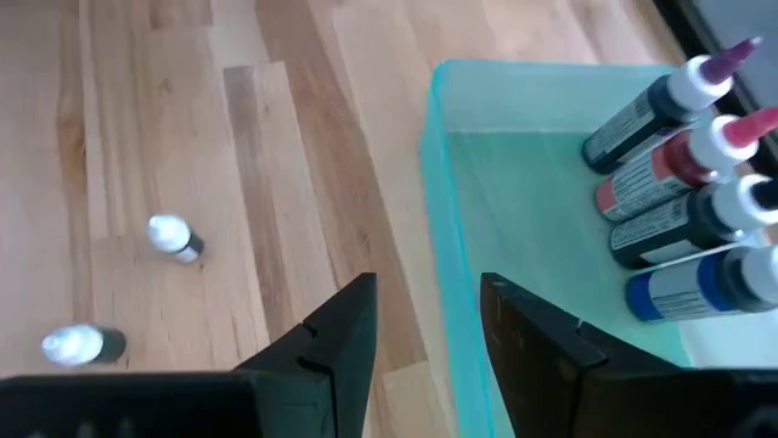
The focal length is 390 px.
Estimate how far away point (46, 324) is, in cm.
21.0
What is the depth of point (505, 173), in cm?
29.1
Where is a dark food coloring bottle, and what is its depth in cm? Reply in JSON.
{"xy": [720, 285], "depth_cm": 20.8}
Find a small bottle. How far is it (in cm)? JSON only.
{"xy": [671, 104], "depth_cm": 23.5}
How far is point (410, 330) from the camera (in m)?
0.241
